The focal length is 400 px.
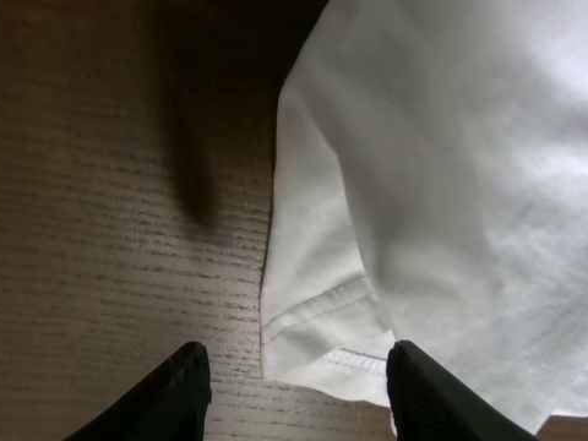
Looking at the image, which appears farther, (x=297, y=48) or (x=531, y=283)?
(x=531, y=283)

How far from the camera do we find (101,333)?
131 mm

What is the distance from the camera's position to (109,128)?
0.11 metres

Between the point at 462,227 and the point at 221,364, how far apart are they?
94 mm

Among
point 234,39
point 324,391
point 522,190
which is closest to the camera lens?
point 234,39

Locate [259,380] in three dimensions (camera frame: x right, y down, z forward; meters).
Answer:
(-0.013, 0.058, 0.145)

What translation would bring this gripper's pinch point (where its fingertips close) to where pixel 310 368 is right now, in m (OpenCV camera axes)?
(0.006, 0.020, 0.049)

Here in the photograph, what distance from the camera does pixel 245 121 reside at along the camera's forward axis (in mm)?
111

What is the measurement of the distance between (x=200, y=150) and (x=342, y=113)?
41 millimetres

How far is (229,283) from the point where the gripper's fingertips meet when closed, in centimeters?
4.2

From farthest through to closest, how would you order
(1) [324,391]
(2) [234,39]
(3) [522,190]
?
1. (1) [324,391]
2. (3) [522,190]
3. (2) [234,39]

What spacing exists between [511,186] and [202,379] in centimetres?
10.5

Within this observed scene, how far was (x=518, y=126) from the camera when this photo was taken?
115 millimetres

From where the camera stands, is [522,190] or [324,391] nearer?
[522,190]

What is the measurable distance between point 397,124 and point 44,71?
9.5cm

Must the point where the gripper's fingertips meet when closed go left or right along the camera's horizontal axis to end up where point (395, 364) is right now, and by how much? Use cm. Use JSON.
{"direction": "right", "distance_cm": 2.3}

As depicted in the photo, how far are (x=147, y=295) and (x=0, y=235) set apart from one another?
0.147 feet

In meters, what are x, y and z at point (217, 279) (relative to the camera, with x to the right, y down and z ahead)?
(-0.025, 0.019, 0.128)

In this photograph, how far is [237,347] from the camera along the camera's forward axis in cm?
13.8

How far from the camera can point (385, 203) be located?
12.1 cm

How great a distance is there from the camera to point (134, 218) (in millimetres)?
118

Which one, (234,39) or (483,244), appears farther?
(483,244)

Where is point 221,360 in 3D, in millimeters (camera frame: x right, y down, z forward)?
(-26, 49, 140)

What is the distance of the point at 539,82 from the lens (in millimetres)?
110

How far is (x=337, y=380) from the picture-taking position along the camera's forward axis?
14.7cm

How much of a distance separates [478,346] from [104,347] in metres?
0.13

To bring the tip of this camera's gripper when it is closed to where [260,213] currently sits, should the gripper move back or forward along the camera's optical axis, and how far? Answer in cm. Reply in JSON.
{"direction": "forward", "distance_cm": 2.6}
